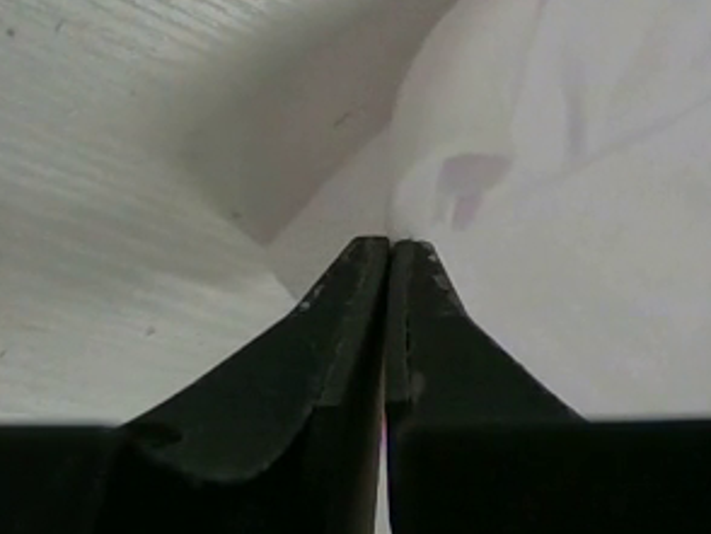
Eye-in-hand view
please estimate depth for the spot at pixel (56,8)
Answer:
around 15.8 cm
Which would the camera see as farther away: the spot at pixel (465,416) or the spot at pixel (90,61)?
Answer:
the spot at pixel (90,61)
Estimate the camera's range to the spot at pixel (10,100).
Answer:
around 15.8 cm
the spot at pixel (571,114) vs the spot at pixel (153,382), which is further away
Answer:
the spot at pixel (571,114)
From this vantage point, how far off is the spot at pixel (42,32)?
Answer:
around 15.8 cm
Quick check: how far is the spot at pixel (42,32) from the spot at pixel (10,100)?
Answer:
around 1.2 cm
